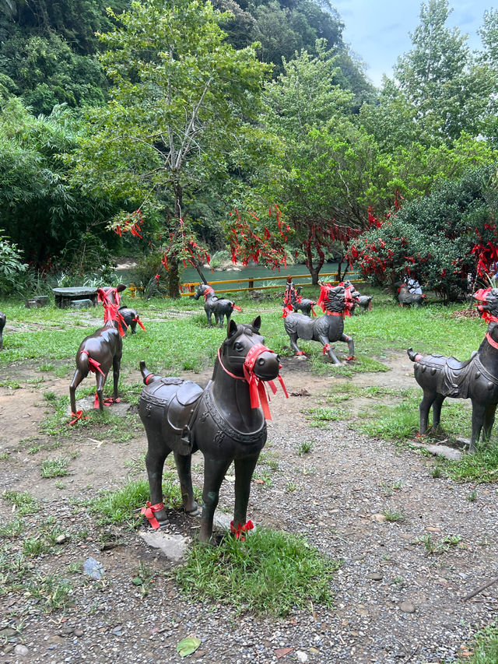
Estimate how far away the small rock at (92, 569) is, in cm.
267.6
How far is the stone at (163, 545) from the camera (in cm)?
286.3
